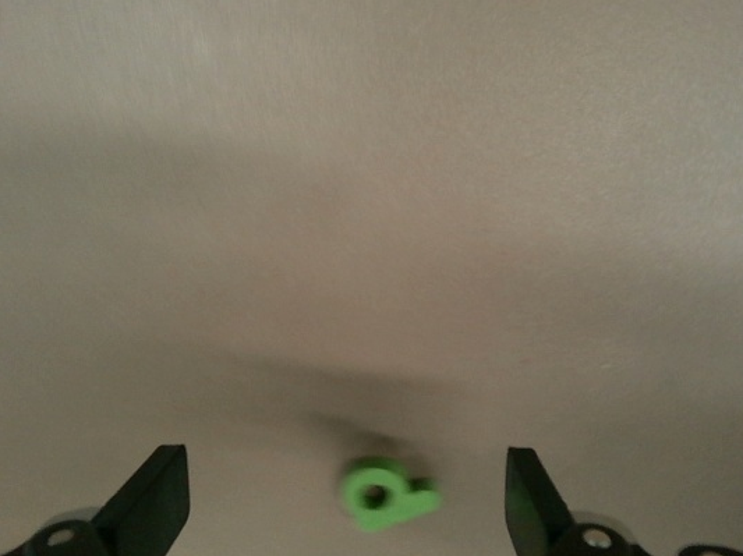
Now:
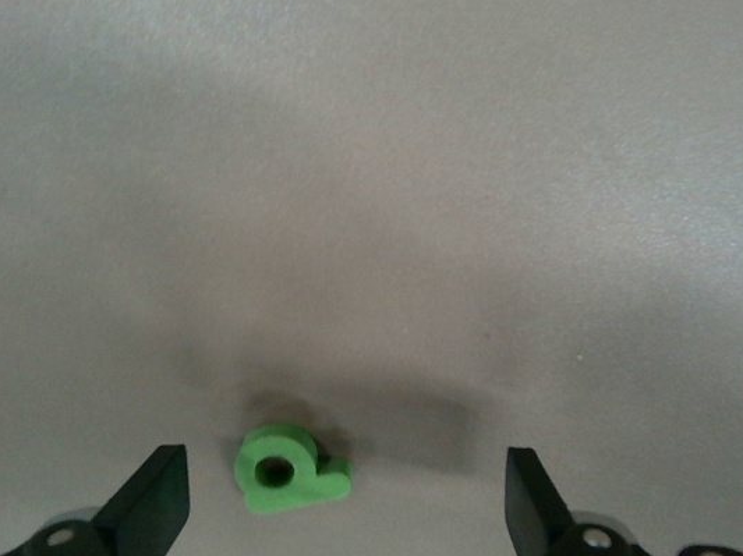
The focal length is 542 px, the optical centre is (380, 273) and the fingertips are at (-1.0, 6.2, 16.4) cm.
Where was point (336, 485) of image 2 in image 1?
[428, 501]
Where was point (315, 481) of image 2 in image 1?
[409, 499]
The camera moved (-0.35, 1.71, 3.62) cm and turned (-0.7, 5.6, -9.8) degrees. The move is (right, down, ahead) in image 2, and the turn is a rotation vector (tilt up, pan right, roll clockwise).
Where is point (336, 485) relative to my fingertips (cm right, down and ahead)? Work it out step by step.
Same point in image 1: (428, 501)
Lens distortion: small
Corrected for the turn = (428, 501) rotated by (0.7, -5.6, 9.8) degrees = (336, 493)
Parallax in y = 493 - 485 = 8 px, too small to triangulate
Depth by eye ≈ 15.7 cm
Right of the camera = (x - centre x) × depth / focal length = (336 - 380) × 15.7 / 542 = -1.3 cm
Down from the camera = (y - centre y) × depth / focal length = (485 - 273) × 15.7 / 542 = 6.1 cm
From the fingertips = (right, down, depth) - fingertips = (-1.3, 6.1, 15.7) - (-1.0, 6.2, 16.4) = (-0.3, -0.1, -0.7) cm
Would closing now pinch that exact spot? yes
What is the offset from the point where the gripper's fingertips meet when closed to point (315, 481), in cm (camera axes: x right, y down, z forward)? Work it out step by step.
Same point in image 1: (409, 499)
Lens distortion: small
Corrected for the turn = (409, 499) rotated by (0.7, -5.6, 9.8) degrees = (318, 489)
Parallax in y = 489 - 481 = 8 px, too small to triangulate
Depth by eye ≈ 15.7 cm
Right of the camera = (x - centre x) × depth / focal length = (315 - 380) × 15.7 / 542 = -1.9 cm
Down from the camera = (y - centre y) × depth / focal length = (481 - 273) × 15.7 / 542 = 6.0 cm
From the fingertips = (right, down, depth) - fingertips = (-1.9, 6.0, 15.7) - (-1.0, 6.2, 16.4) = (-0.9, -0.2, -0.7) cm
Would closing now pinch that exact spot? yes
